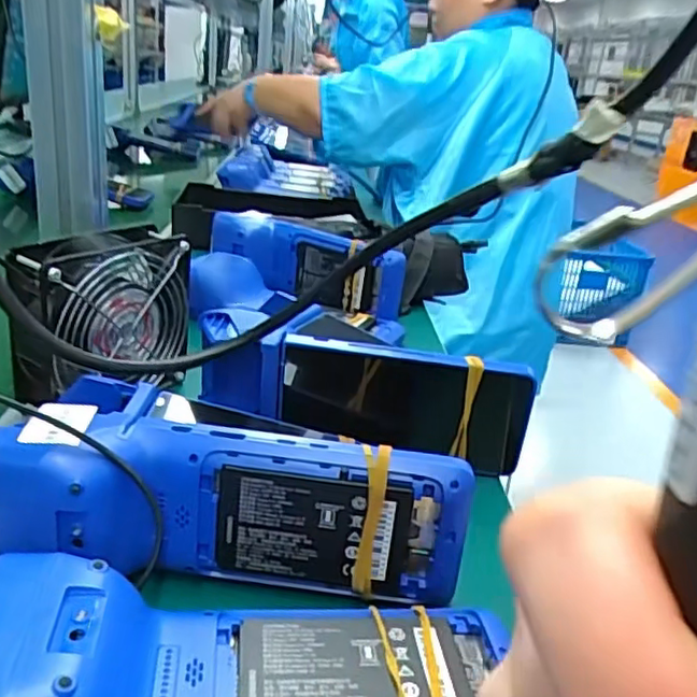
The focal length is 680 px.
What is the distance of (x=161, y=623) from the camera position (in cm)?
27.5

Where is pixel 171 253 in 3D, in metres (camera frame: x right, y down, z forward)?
(-0.124, -0.067, 0.479)

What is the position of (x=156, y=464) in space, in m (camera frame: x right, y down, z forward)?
(-0.089, 0.053, 0.316)

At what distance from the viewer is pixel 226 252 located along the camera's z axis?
2.271ft

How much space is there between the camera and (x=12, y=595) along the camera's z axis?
242 mm

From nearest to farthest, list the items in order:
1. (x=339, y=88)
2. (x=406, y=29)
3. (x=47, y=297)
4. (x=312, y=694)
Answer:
1. (x=312, y=694)
2. (x=47, y=297)
3. (x=339, y=88)
4. (x=406, y=29)

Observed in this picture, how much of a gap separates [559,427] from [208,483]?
2.12 meters

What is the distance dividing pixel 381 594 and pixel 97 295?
0.26 m

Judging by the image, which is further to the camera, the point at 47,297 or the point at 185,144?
the point at 185,144

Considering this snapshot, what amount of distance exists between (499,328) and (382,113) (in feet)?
1.30

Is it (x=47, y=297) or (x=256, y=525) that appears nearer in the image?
(x=256, y=525)

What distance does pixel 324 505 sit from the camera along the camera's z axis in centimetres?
31.9

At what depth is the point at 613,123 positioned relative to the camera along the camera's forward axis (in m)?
0.20

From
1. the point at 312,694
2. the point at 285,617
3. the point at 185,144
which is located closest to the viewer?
the point at 312,694

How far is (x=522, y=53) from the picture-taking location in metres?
1.13

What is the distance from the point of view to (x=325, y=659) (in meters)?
0.27

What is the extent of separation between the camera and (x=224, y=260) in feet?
2.16

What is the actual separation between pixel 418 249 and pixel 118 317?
0.39 m

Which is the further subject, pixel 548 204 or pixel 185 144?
pixel 185 144

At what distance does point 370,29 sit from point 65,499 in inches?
73.24

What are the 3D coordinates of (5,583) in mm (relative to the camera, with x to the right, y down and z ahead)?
(-124, 85, 248)

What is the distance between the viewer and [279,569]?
0.33 meters

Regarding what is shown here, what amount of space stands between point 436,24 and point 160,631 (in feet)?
4.16
